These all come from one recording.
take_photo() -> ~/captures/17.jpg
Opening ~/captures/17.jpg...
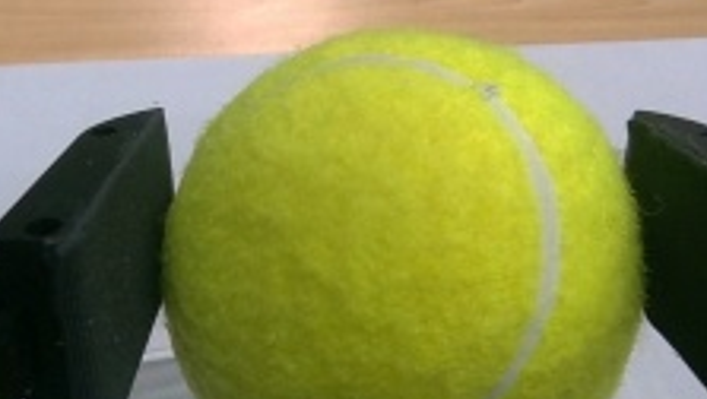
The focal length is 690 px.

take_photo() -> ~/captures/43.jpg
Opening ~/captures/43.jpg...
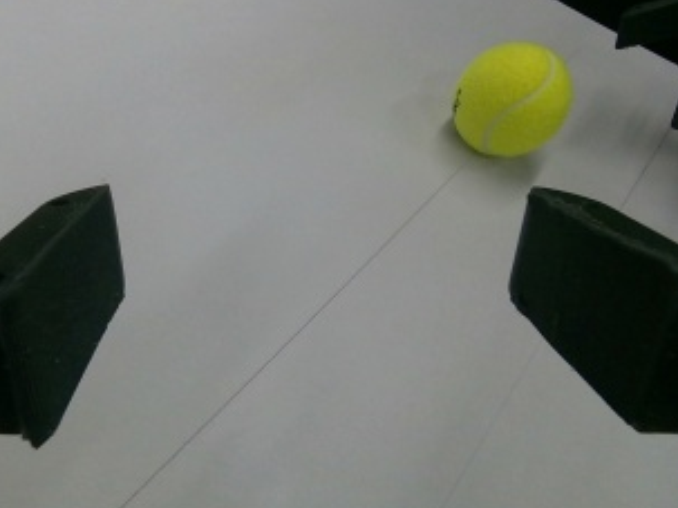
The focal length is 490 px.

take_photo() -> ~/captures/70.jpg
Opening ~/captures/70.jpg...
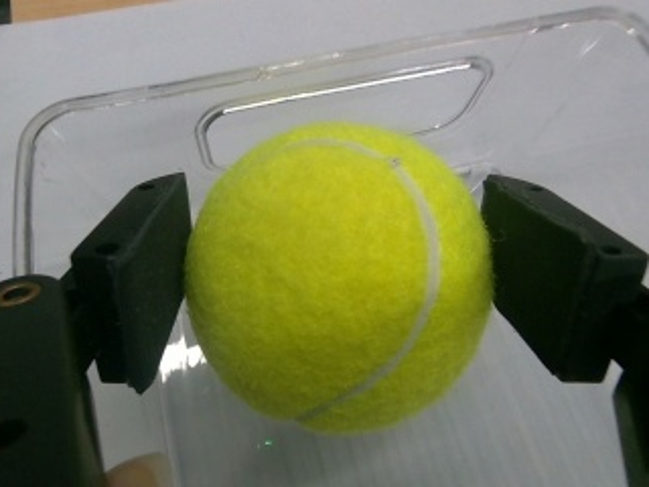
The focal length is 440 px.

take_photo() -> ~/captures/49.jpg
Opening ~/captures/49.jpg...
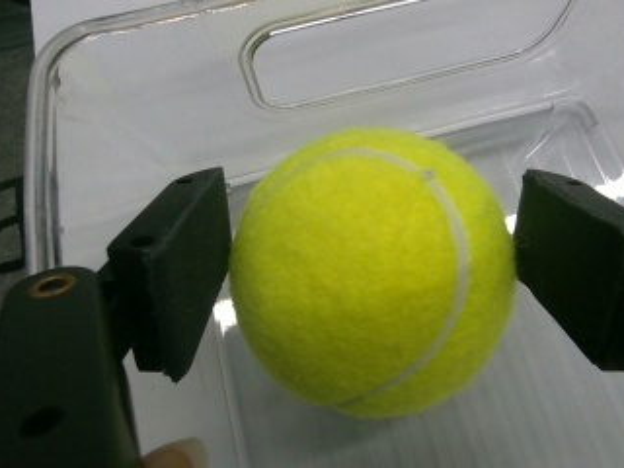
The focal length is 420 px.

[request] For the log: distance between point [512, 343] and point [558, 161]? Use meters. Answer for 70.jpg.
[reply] Around 0.084 metres
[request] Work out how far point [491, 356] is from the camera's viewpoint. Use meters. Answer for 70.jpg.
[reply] Around 0.152 metres
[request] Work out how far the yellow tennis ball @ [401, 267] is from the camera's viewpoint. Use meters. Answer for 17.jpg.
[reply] Around 0.066 metres
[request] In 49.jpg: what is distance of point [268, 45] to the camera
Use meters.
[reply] Around 0.173 metres
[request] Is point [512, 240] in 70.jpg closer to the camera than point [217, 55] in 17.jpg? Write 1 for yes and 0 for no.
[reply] 1
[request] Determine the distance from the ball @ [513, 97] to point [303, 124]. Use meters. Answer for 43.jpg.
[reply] Around 0.120 metres
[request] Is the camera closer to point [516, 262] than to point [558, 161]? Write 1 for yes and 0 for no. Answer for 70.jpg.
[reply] 1
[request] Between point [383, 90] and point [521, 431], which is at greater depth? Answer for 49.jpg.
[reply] Point [383, 90]
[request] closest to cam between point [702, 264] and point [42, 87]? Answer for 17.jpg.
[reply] Point [702, 264]
